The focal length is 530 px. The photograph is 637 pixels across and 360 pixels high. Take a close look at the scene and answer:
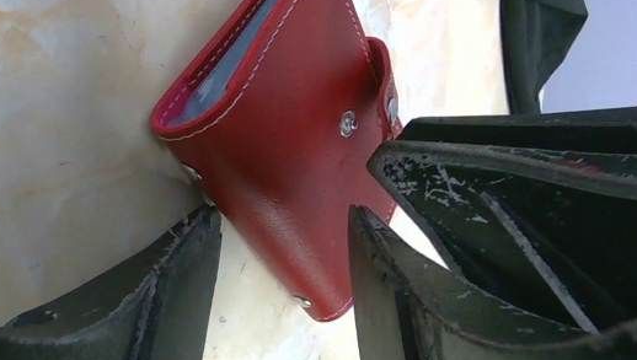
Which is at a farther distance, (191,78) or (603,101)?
(603,101)

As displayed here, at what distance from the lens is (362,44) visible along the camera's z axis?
17.0cm

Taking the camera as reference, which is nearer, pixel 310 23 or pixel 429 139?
pixel 310 23

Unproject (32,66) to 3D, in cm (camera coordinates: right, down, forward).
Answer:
(-5.8, -2.3, 10.2)

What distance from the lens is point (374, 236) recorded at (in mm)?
118

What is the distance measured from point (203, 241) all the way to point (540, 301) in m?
0.09

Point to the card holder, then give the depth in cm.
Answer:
[288, 136], 14.5 cm

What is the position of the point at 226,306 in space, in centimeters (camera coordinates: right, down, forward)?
(-2.9, 4.0, 16.8)

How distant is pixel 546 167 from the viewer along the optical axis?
5.09 inches

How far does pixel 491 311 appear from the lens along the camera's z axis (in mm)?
80

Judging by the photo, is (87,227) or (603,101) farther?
(603,101)

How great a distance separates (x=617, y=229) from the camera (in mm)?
124

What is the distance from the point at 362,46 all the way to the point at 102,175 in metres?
0.09

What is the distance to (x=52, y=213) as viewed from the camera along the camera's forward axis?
0.11 metres

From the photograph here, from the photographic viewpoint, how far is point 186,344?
111mm

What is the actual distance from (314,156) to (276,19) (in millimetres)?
43

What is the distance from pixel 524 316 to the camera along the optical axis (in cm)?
7.9

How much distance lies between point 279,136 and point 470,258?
0.07 meters
